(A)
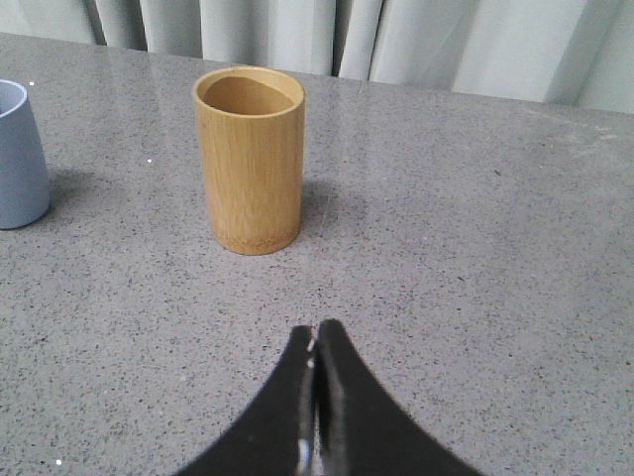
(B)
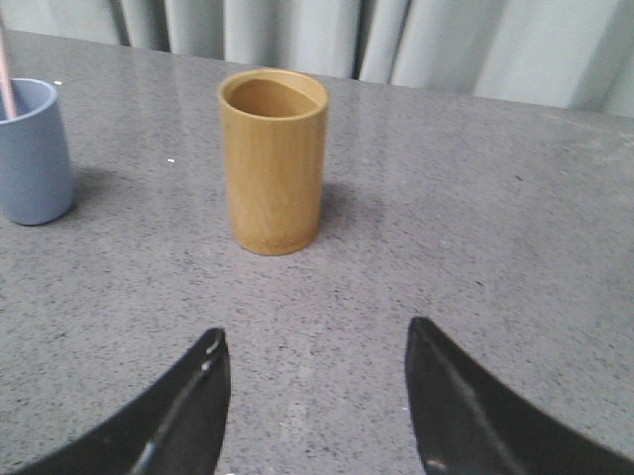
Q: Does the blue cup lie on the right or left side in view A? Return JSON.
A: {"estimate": "left"}
